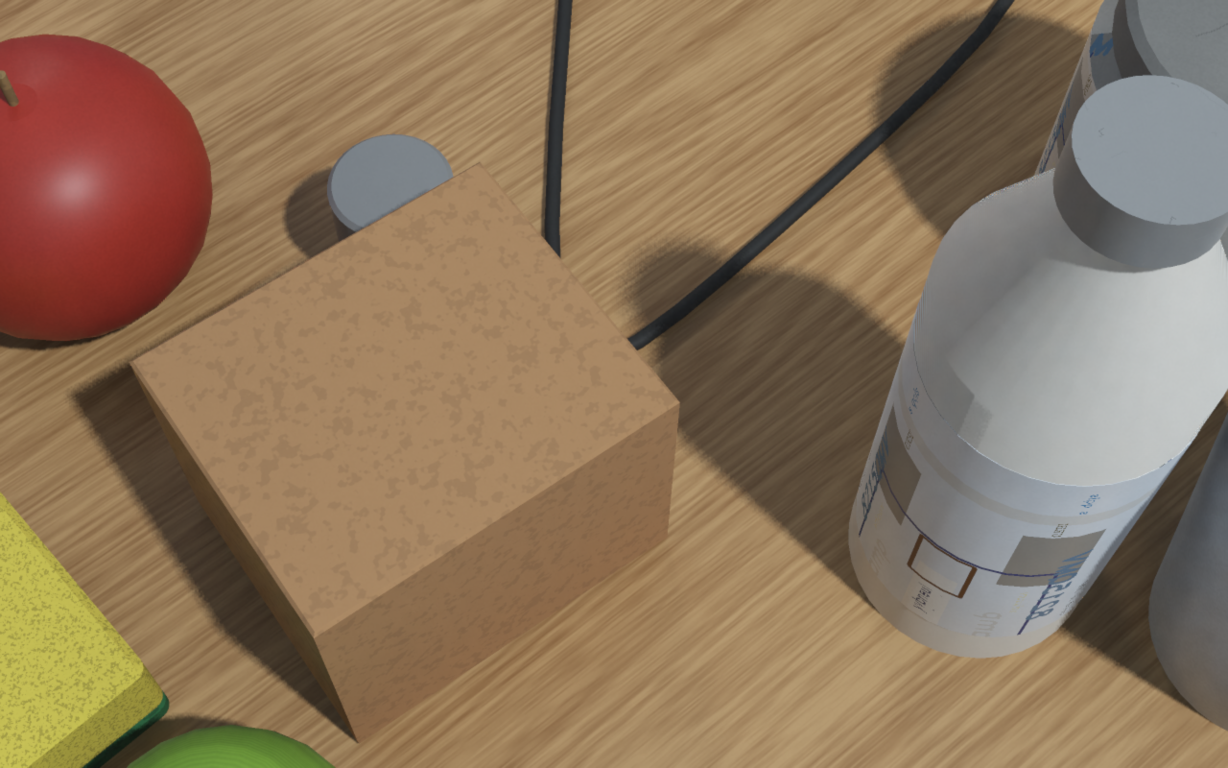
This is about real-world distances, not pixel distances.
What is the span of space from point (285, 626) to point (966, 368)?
17.4 centimetres

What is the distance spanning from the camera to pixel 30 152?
0.394 meters

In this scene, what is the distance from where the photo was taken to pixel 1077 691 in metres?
0.407

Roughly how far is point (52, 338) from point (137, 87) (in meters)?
0.066

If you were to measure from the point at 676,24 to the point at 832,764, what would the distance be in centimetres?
22.3

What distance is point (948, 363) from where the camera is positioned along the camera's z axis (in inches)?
12.49

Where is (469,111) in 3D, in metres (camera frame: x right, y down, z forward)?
(-0.041, -0.078, 0.486)

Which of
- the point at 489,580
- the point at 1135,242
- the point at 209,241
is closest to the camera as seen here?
the point at 1135,242

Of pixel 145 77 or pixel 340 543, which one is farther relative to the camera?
pixel 145 77

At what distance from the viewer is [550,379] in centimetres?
36.1

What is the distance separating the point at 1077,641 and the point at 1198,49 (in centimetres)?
14.2

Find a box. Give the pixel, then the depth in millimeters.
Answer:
(418,444), 354 millimeters

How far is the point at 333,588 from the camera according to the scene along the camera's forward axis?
13.32 inches

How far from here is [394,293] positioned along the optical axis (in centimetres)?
37.1

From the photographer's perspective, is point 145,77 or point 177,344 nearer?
point 177,344

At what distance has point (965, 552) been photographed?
14.22 inches

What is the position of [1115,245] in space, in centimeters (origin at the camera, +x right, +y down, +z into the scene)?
(8.2, -2.3, 28.0)

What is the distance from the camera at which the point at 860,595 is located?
418 mm
